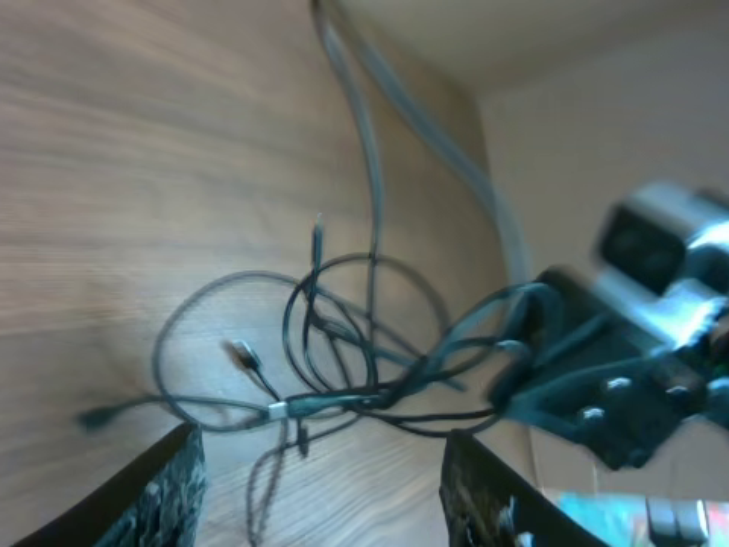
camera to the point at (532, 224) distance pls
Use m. 1.003
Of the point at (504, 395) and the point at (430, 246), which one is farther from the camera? point at (430, 246)
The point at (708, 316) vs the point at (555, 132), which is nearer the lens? point at (708, 316)
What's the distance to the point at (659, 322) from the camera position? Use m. 0.243
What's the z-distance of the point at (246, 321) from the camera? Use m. 0.417
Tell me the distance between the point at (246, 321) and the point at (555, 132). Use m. 0.787
